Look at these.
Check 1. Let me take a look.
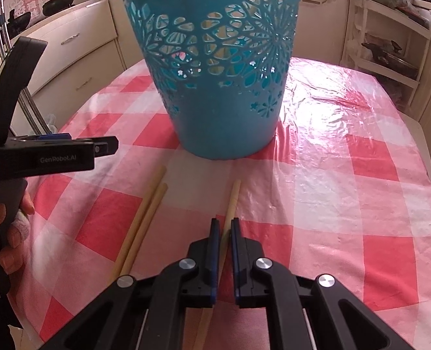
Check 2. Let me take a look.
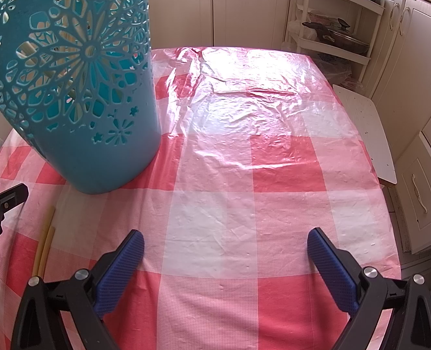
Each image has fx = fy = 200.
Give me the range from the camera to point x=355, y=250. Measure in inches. 3.9 inches
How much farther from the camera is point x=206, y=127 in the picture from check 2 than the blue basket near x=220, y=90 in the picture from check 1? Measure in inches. 2.3 inches
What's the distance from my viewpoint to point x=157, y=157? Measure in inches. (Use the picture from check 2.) 6.1 inches
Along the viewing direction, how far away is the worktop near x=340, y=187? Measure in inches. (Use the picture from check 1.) 5.4 inches
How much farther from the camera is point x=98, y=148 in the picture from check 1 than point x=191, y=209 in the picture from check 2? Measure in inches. 0.8 inches
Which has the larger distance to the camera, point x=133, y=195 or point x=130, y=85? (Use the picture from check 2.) Point x=133, y=195
